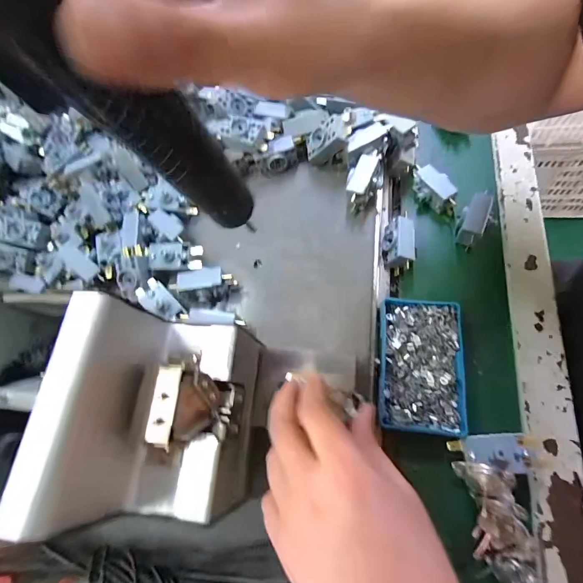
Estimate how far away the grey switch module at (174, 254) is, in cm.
34.6
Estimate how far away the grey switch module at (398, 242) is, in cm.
34.8
